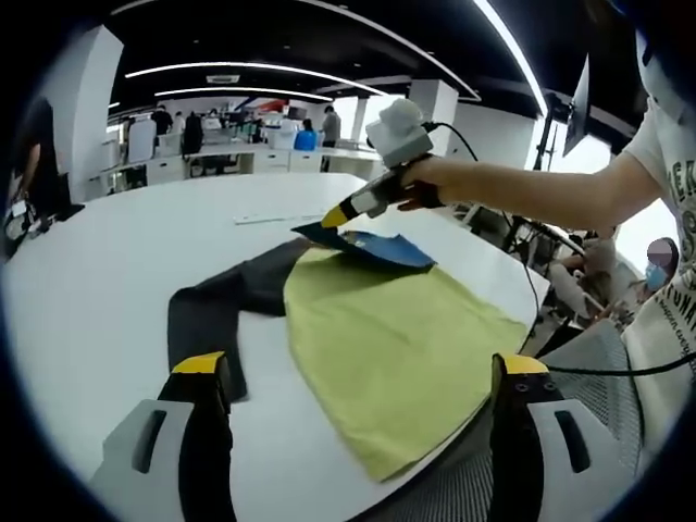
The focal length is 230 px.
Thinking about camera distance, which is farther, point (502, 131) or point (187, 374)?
point (502, 131)

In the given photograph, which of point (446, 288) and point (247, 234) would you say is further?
point (247, 234)

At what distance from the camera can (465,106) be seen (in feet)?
13.602

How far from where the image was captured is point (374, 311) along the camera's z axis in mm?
331

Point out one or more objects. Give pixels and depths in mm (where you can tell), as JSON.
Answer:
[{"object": "white table", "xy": [98, 294]}, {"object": "garment", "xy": [381, 337], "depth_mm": 288}]

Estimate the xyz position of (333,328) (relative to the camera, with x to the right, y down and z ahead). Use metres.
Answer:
(-0.032, 0.090, 0.286)

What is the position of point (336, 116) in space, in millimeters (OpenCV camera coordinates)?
(-452, -2950, 4140)

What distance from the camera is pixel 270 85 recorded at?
5059mm

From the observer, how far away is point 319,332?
0.901ft

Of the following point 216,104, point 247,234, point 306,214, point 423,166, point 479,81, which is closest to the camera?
point 423,166

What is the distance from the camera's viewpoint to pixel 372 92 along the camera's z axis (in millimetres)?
5543

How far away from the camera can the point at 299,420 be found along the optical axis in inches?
6.86

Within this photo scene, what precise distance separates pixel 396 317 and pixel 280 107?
295.71 inches

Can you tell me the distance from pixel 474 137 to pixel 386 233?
5.163 m

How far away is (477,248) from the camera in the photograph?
65.5 centimetres

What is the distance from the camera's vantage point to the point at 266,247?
43.5 centimetres

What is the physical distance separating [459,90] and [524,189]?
5505mm

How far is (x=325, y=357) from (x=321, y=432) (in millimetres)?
91
